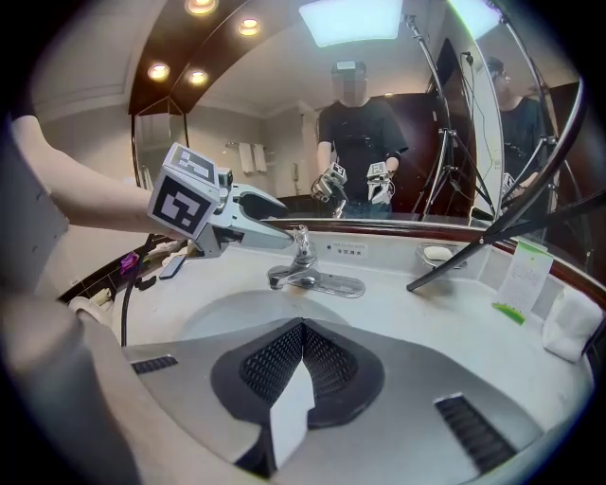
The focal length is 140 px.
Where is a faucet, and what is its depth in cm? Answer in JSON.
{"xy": [304, 273], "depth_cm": 30.1}
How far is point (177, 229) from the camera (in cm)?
12.9
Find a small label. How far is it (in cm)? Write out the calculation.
Pixel: (347, 250)
Opposite edges: (330, 250), (367, 250)
Apparent span = 367 - 330 = 37 px
Actual span ≈ 10.0 cm
Distance from the camera = focal length * actual span / apparent span = 140 * 10.0 / 37 = 37.8 cm
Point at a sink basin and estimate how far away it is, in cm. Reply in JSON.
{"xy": [234, 312], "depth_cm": 31.3}
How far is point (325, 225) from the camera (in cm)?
37.5
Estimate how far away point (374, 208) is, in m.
0.905
